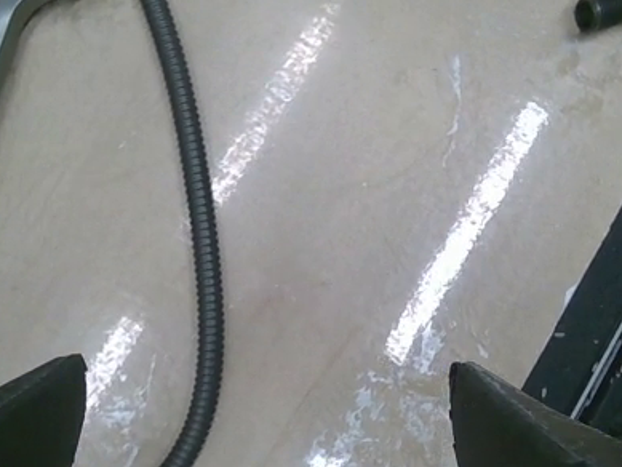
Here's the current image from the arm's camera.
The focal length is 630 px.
- pixel (39,45) z-depth (m): 0.330
- pixel (40,101) depth value (m): 0.327
- pixel (320,175) distance from lens (m): 0.337
- camera depth of pixel (387,280) (m): 0.334
- pixel (379,56) camera distance (m): 0.348
